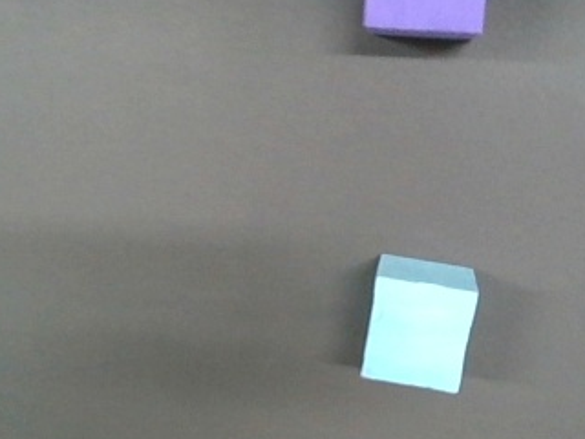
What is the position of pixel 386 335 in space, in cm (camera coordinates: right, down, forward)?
(5.5, 6.8, 40.7)

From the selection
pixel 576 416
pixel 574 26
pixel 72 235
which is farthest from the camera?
pixel 72 235

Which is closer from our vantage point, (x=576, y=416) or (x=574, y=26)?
(x=574, y=26)

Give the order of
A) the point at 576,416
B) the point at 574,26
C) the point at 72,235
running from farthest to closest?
the point at 72,235, the point at 576,416, the point at 574,26

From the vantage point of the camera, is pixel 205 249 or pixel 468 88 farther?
pixel 205 249

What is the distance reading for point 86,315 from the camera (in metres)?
0.495

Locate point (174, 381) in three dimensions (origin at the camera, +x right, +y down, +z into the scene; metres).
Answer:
(-0.082, 0.114, 0.494)

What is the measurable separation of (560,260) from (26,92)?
0.360 meters

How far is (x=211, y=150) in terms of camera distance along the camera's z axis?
460 millimetres

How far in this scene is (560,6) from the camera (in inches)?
16.12

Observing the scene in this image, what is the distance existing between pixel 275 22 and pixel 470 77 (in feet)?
0.404

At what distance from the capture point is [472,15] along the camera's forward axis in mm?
367

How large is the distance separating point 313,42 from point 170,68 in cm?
9.2

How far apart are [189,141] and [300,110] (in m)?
0.075

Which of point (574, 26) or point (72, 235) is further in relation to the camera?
point (72, 235)

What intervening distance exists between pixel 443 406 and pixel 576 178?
6.76 inches

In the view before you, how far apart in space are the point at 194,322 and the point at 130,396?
0.247 feet

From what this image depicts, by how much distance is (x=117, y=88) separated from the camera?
46.2cm

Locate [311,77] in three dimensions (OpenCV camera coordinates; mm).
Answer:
(12, -87, 441)

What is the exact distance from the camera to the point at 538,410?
45.5 centimetres

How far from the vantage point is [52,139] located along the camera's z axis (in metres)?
0.476

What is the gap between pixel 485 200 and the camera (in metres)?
0.437

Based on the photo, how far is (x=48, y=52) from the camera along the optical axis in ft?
1.529
